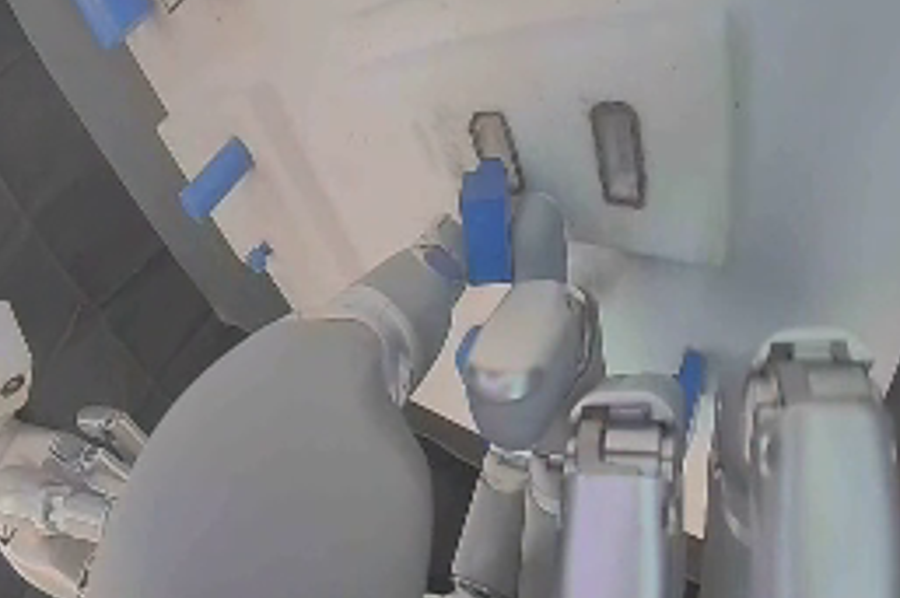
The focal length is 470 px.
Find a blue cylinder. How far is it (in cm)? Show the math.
Position in the image: (232, 162)
Edge pixels: (186, 210), (248, 148)
Size in the image = √((248 - 186)² + (210 - 148)²) = 88 px
Actual size ≈ 3.8 cm
Depth = focal length × actual size / size in the image = 470 × 3.8 / 88 = 20.3 cm
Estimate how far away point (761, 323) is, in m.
0.117
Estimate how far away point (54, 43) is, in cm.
36.8
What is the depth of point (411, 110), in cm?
14.5
